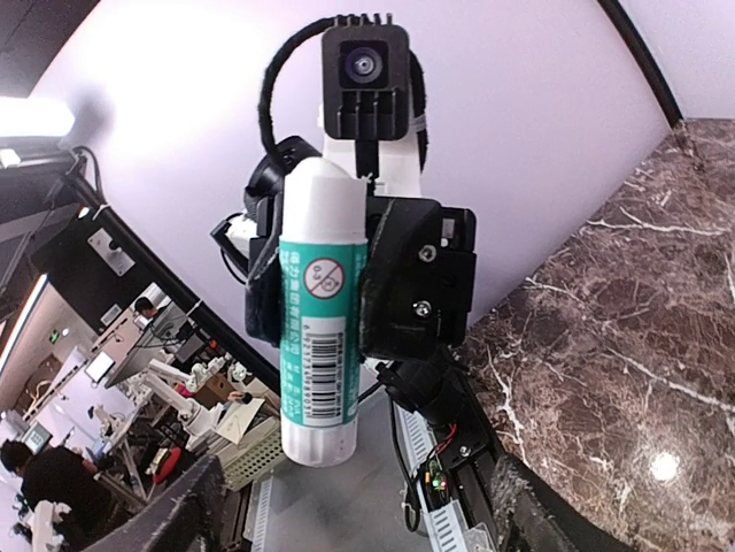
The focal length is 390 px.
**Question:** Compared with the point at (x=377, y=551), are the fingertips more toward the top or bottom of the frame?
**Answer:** top

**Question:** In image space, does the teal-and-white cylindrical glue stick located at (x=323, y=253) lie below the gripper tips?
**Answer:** no

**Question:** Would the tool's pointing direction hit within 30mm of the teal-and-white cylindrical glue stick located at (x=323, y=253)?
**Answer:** no

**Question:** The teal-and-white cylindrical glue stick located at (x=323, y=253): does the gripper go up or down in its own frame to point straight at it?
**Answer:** up

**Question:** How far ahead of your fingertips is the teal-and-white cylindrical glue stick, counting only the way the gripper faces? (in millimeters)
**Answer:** 25mm

